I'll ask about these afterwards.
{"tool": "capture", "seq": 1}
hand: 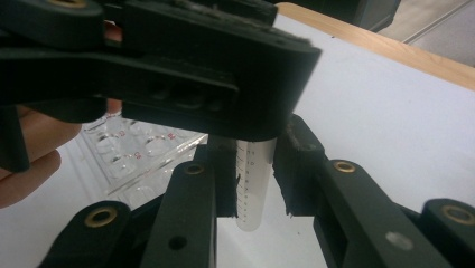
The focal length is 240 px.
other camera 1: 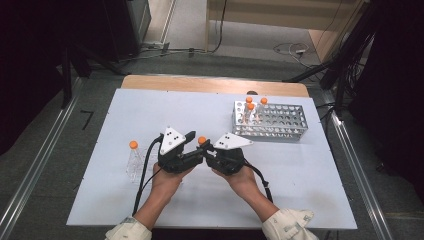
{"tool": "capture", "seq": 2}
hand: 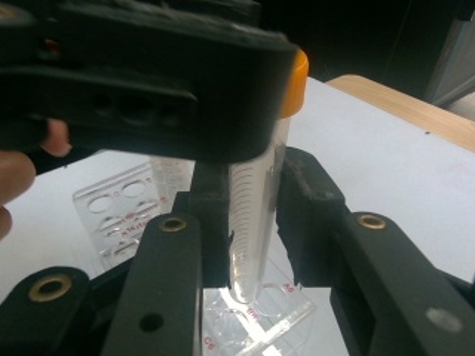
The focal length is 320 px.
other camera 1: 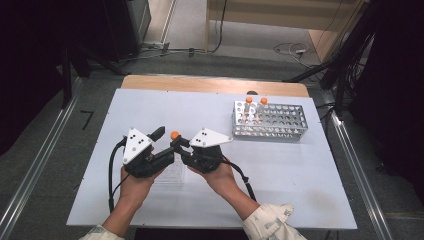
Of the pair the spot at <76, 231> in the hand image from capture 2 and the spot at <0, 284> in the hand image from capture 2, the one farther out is the spot at <76, 231> in the hand image from capture 2.
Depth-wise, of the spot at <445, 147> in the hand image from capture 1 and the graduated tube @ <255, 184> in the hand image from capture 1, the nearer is the graduated tube @ <255, 184> in the hand image from capture 1.
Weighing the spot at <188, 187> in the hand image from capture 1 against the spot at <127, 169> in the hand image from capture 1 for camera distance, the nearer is the spot at <188, 187> in the hand image from capture 1.
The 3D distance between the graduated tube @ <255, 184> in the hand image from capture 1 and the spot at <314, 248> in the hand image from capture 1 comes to 10.3 centimeters.
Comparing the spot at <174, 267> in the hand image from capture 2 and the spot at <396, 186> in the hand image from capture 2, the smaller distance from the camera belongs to the spot at <174, 267> in the hand image from capture 2.
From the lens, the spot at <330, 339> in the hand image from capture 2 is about 21.4 centimeters away.
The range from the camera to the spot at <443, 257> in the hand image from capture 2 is 25.9 centimeters.
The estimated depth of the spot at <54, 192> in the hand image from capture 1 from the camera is 21.4 centimeters.
